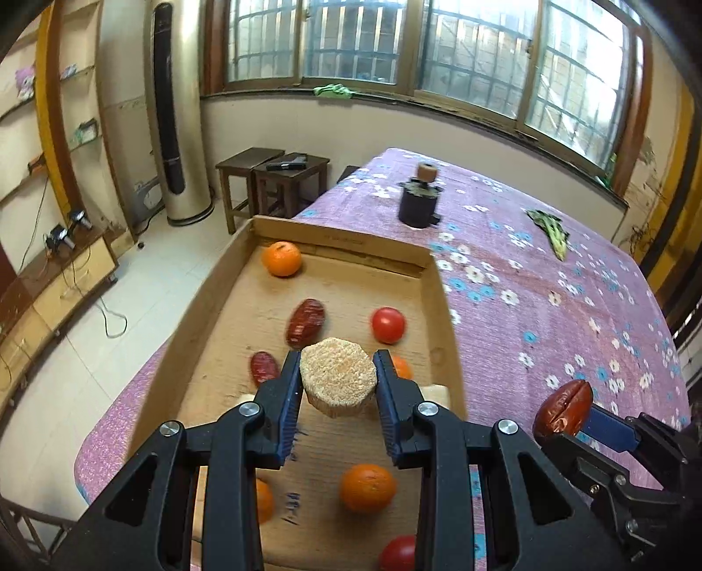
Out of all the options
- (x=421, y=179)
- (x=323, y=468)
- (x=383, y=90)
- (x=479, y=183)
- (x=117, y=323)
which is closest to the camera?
(x=323, y=468)

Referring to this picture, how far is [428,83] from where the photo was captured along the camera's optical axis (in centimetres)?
109.5

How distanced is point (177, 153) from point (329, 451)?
1.830 meters

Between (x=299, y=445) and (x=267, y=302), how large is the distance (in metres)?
0.132

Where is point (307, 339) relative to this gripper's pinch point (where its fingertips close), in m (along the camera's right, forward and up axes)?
(-0.023, 0.075, -0.005)

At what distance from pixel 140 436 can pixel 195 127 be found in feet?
6.096

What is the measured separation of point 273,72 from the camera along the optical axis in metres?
1.359

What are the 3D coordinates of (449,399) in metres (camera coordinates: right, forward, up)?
(0.084, 0.178, -0.084)

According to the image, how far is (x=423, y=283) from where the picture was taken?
0.945 ft

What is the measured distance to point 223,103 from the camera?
139.7cm

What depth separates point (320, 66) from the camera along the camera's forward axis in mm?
1249

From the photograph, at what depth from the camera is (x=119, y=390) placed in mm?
822

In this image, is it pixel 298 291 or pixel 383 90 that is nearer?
pixel 298 291

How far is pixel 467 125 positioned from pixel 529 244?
97.0 cm

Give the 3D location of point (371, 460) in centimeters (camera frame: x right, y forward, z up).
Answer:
(2.4, 15.8, -11.9)

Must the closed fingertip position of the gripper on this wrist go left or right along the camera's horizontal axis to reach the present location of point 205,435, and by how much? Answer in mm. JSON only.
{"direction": "left", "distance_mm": 42}

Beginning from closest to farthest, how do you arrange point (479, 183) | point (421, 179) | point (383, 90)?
point (421, 179) → point (479, 183) → point (383, 90)

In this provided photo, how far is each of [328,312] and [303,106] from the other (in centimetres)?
146.8

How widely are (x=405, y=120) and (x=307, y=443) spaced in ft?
4.576

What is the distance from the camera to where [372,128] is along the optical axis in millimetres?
1220

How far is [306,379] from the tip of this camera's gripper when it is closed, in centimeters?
3.2

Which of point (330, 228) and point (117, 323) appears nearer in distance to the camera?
point (330, 228)

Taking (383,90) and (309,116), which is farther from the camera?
(309,116)

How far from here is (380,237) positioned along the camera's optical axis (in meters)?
0.280

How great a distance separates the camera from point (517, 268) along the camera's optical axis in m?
0.322

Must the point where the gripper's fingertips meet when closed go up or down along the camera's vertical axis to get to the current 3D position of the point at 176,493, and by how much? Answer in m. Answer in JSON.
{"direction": "down", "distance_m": 0.018}

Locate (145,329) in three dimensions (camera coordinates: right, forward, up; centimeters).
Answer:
(-93.4, 106.4, -20.2)
